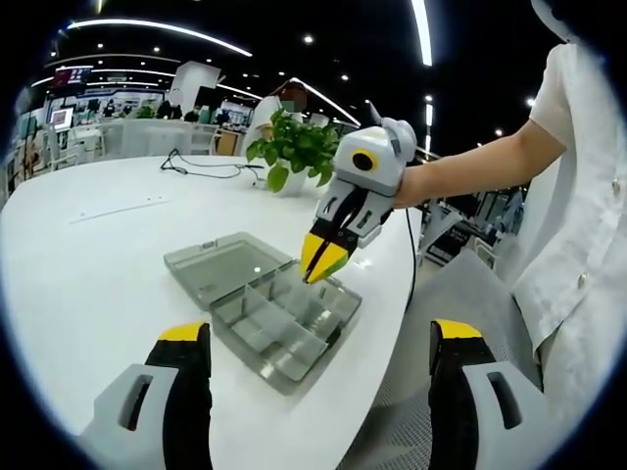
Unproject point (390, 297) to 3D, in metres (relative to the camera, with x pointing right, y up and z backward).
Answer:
(0.140, -0.122, -0.369)

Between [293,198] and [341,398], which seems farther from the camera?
[293,198]

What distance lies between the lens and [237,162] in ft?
3.492

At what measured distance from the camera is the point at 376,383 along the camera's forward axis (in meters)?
0.192

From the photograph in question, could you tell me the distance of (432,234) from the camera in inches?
52.83

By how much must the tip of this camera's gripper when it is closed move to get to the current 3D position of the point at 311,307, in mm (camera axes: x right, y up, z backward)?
(-13, -49, -169)

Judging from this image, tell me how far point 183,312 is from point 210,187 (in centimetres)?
49.3

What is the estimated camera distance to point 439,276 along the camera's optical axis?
361mm

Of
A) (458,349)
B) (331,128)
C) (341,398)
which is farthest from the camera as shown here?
(331,128)

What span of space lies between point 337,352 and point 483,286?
24.2cm

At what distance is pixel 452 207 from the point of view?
285.2cm

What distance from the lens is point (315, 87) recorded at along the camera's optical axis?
436.4 centimetres

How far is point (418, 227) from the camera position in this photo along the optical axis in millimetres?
998

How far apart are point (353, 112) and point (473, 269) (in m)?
5.809

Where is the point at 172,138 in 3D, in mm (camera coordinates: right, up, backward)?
(-823, 541, -866)

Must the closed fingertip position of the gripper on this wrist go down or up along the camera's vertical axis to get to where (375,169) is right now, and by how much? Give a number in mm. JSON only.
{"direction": "up", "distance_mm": 125}

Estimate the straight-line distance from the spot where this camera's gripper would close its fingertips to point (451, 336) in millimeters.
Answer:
74

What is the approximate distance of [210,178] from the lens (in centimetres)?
66.4

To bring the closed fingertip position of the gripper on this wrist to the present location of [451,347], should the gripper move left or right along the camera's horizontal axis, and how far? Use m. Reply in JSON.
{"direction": "right", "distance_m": 0.056}

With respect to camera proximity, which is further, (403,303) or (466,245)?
(466,245)

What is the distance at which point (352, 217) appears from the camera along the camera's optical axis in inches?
9.14

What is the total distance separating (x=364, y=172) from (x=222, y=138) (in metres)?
4.724

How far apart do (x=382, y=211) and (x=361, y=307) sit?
0.579 feet

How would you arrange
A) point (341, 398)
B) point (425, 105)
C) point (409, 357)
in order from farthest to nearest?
point (425, 105) → point (409, 357) → point (341, 398)

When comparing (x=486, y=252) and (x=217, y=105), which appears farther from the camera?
(x=217, y=105)

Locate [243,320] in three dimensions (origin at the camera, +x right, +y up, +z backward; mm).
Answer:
(-91, -106, -224)

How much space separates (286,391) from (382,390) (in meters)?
0.121
